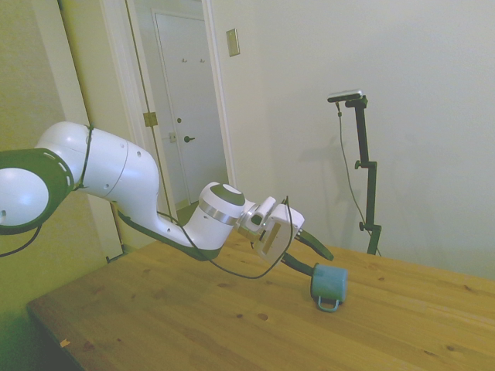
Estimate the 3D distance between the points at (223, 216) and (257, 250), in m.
0.195
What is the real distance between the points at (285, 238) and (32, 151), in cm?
51.6
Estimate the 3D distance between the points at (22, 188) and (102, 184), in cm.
13.2
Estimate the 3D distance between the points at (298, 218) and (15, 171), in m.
0.512
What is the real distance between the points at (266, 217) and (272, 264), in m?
0.176
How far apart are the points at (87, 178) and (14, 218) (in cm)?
12.4
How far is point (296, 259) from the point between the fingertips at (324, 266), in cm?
7.5
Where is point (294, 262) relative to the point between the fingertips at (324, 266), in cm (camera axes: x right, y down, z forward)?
-6.6, 0.0, 3.7
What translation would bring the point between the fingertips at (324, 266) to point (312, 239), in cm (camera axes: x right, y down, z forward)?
-3.5, -6.8, -2.6
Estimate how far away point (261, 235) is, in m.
0.754
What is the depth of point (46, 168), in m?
0.391
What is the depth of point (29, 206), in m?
0.371
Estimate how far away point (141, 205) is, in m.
0.546
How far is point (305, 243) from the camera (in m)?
0.700
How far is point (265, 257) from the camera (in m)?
0.806
